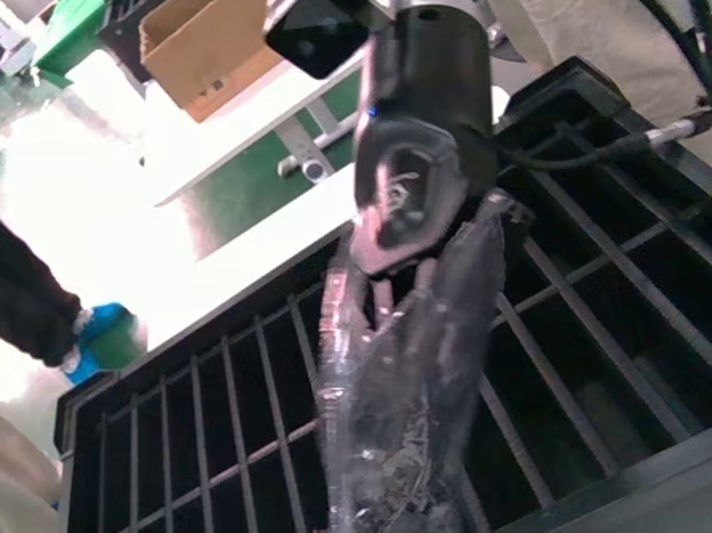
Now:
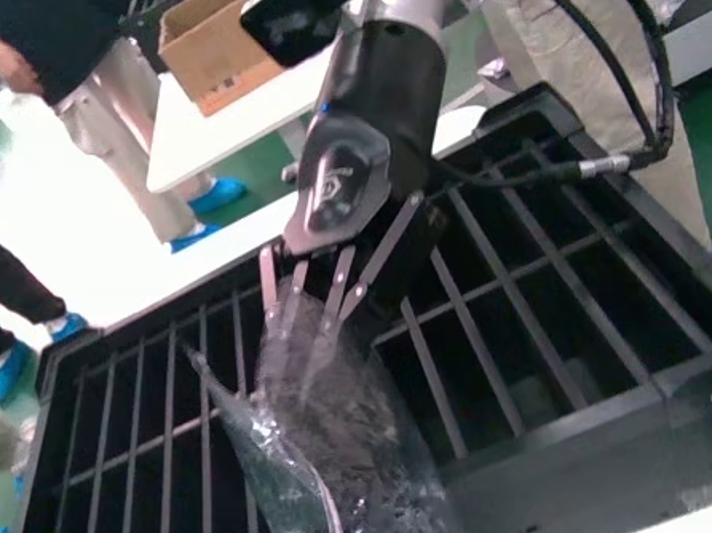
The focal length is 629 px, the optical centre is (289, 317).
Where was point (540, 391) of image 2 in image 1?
[604, 397]
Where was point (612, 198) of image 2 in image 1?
[668, 179]
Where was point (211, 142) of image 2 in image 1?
[209, 149]
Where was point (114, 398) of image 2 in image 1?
[140, 445]
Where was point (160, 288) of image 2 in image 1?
[173, 312]
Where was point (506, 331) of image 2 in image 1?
[568, 340]
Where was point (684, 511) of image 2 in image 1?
out of view
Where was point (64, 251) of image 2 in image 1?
[66, 269]
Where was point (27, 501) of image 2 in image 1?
out of view
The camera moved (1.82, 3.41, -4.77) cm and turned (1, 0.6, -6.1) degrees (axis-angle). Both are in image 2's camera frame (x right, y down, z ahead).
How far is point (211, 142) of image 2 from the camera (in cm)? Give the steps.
Same point in image 1: (209, 149)
Lens distortion: small
With the camera's turn undone = (209, 149) rotated by (-1, -0.6, 6.1) degrees = (220, 153)
Shift in y = 153 − 142 = 11 px
Pixels from centre = 153 − 317 = -164 px
Depth = (focal length × move down − pixels from centre × move ahead) / shift = (629 × 3.41 − (-164) × (-4.77)) / 11 = (2144.89 − 782.28) / 11 = 1362.61 / 11 = 123.9 cm
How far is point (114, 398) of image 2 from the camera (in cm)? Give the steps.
Same point in image 1: (140, 445)
Lens distortion: small
With the camera's turn undone = (140, 445) rotated by (-1, -0.6, 6.1) degrees = (119, 440)
Shift in y = 440 − 398 = 42 px
Pixels from centre = 440 − 317 = 123 px
Depth = (focal length × move down − pixels from centre × move ahead) / shift = (629 × 3.41 − 123 × (-4.77)) / 42 = (2144.89 − (-586.71)) / 42 = 2731.6 / 42 = 65.0 cm
